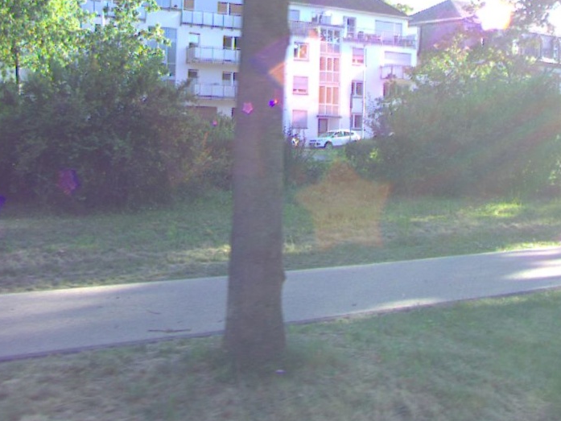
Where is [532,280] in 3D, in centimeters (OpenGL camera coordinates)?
(220, -58, -750)

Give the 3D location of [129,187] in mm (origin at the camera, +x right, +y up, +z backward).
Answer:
(-2097, 303, -10860)

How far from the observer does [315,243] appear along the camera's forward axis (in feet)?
30.8

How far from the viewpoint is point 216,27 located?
61.7 m

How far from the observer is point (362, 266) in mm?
7878

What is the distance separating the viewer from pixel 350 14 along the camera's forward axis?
7186cm

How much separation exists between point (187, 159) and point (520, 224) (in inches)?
189

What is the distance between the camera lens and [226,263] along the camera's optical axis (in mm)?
7888

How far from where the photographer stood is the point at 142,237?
340 inches

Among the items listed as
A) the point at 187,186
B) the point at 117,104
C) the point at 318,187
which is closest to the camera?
the point at 117,104

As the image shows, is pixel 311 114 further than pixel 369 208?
Yes

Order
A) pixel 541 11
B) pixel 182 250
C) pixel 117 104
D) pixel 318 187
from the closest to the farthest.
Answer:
pixel 182 250, pixel 117 104, pixel 318 187, pixel 541 11

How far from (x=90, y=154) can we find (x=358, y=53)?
2341 inches

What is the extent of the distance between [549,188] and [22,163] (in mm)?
10344

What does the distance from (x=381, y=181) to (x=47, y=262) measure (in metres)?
8.22

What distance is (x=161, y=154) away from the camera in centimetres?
1075

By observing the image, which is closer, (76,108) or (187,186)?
(76,108)

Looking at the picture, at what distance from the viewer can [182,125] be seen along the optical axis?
440 inches

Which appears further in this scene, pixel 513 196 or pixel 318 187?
pixel 513 196

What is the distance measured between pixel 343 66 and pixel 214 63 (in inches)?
529

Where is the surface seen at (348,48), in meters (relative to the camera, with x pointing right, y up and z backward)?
(5.92, 13.78, -70.40)

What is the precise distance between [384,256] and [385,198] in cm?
466

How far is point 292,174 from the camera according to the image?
1451 centimetres
